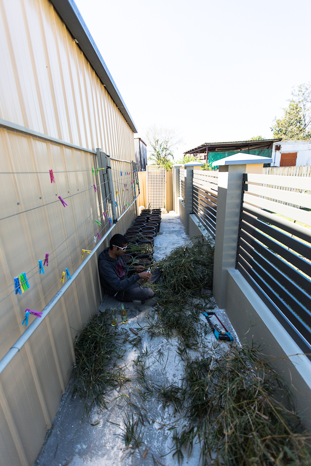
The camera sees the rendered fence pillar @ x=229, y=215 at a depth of 267 cm.
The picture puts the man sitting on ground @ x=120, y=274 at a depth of 328 cm.
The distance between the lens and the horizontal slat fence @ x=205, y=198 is 440 cm.
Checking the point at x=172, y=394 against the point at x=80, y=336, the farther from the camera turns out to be the point at x=80, y=336.
